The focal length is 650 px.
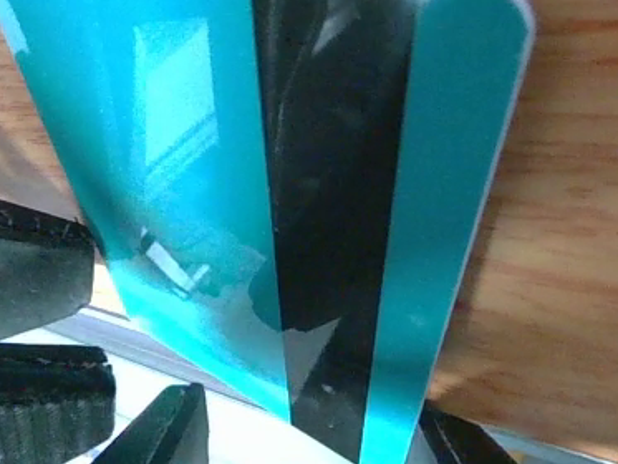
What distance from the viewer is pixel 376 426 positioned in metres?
0.09

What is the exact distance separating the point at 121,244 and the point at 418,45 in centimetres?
6.1

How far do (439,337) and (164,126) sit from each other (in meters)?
0.03

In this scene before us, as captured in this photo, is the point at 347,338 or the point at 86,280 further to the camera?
the point at 86,280

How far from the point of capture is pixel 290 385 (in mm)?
94

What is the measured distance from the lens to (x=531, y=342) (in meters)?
0.06

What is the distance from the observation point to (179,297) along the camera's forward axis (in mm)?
93

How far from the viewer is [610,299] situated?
0.173 ft

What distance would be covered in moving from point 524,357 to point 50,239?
6.7 cm

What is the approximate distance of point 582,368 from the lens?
0.202ft

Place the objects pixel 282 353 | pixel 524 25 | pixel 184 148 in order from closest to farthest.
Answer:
pixel 524 25 < pixel 184 148 < pixel 282 353

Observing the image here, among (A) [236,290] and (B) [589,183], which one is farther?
(A) [236,290]

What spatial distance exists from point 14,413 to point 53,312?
0.03 metres

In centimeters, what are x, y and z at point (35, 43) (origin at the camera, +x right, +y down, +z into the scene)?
(-2.9, -2.0, 6.6)

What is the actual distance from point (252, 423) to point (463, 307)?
7.7 centimetres

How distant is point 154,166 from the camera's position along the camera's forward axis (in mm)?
71

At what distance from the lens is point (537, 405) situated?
0.07 metres

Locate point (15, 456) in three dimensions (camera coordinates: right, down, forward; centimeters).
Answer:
(-3.6, 2.8, 8.1)

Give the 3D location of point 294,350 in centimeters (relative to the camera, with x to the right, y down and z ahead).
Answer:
(-0.2, 1.5, 8.5)

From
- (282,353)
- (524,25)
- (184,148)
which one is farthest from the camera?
(282,353)

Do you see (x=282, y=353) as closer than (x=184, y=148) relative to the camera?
No

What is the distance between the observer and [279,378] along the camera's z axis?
94 millimetres
